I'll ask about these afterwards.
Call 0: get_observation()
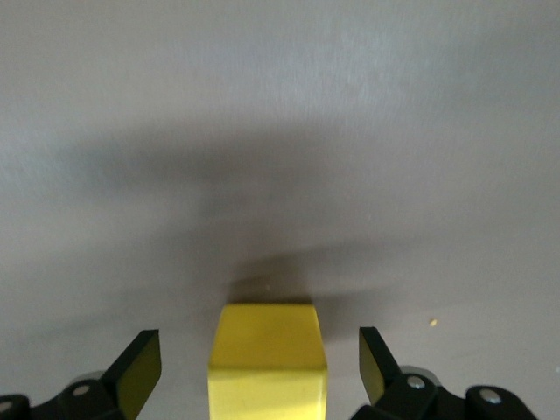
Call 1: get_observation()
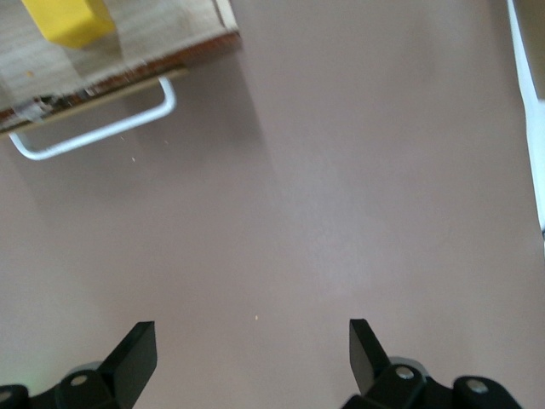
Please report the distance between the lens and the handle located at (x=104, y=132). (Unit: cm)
32.9
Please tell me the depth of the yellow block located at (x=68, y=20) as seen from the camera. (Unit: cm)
28.1
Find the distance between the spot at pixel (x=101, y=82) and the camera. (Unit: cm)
27.9
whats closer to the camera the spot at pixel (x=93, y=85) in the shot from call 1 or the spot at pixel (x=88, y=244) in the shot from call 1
spot at pixel (x=93, y=85) in the shot from call 1
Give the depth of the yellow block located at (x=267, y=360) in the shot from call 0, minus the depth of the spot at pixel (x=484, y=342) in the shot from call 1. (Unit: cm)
-43.6
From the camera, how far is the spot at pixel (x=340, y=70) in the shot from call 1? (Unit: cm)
45.4
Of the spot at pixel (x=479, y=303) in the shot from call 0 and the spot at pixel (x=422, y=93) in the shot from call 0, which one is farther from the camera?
spot at pixel (x=479, y=303) in the shot from call 0
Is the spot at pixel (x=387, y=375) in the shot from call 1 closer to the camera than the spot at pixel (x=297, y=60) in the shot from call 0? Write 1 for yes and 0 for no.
1
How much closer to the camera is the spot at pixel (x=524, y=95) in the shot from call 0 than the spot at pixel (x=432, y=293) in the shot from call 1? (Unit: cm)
39.7
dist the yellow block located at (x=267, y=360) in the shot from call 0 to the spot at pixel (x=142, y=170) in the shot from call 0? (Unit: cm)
10.3
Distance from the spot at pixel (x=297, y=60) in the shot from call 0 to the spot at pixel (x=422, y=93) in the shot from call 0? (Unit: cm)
5.8
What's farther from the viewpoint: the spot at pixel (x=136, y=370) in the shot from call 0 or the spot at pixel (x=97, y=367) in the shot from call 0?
spot at pixel (x=97, y=367) in the shot from call 0
